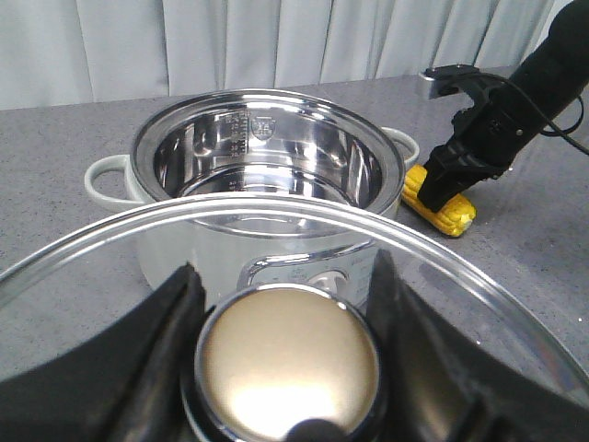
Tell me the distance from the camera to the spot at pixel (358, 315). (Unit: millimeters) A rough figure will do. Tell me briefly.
Depth: 103mm.

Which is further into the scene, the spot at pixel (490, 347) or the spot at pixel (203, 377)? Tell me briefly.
The spot at pixel (490, 347) is deeper.

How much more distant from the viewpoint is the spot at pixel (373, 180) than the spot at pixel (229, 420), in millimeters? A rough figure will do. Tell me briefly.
330mm behind.

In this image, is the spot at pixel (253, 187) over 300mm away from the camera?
Yes.

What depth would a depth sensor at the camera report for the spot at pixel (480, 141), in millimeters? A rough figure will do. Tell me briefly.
Maybe 453mm.

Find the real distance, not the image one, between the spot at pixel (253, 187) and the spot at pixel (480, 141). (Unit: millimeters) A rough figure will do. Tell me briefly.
It comes to 239mm.

